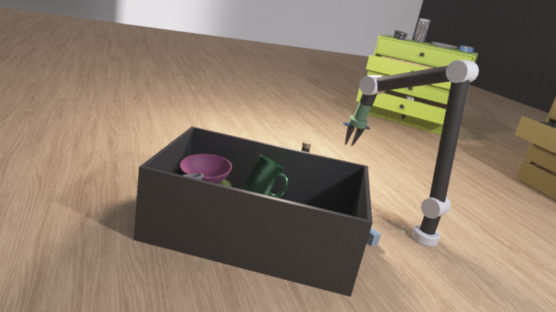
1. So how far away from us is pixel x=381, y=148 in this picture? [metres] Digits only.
2.41
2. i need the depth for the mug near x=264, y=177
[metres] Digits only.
1.28
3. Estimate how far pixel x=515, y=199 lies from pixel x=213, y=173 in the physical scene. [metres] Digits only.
1.42
